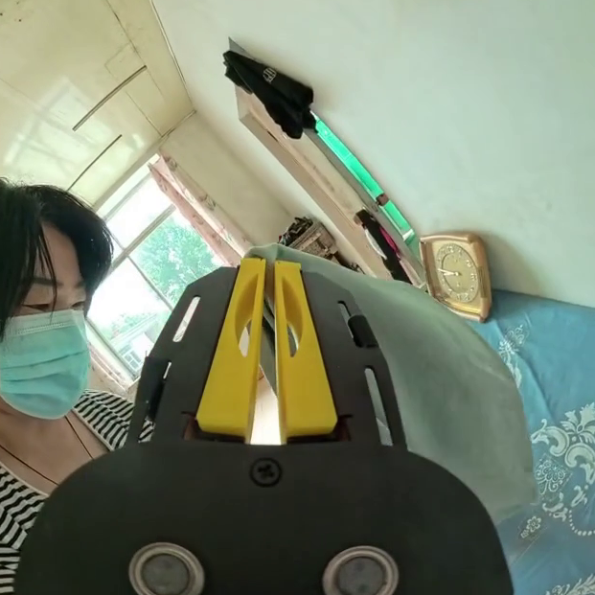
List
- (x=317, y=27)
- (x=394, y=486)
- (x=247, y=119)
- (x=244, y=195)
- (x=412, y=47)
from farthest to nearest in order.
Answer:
1. (x=244, y=195)
2. (x=247, y=119)
3. (x=317, y=27)
4. (x=412, y=47)
5. (x=394, y=486)

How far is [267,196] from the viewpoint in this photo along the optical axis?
313.7 cm

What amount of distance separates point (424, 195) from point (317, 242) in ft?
5.136

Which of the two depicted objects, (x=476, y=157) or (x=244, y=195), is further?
(x=244, y=195)

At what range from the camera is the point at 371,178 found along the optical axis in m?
1.202

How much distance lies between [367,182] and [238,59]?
35.34 inches

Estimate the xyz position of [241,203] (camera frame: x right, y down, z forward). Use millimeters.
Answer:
(-679, -1153, 3116)

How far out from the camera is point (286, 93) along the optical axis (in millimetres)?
970

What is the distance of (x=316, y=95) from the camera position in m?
0.973

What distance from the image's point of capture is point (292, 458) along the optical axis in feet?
0.170

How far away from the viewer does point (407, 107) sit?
69.3 cm

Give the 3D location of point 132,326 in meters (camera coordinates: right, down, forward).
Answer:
(-2.479, 0.496, 3.585)

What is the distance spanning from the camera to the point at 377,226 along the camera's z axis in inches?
52.34

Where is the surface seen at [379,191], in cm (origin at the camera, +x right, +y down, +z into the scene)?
(41.9, -51.3, 123.1)

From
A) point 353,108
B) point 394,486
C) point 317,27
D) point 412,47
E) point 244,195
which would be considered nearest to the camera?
point 394,486

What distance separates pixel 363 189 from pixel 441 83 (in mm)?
758

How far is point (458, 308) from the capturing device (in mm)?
1083

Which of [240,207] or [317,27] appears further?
[240,207]

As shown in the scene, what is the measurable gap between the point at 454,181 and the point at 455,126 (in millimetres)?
220

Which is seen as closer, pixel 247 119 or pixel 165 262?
pixel 247 119

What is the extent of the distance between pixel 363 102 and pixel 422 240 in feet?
2.108

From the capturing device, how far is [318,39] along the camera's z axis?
0.670 meters

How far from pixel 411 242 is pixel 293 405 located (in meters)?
1.401
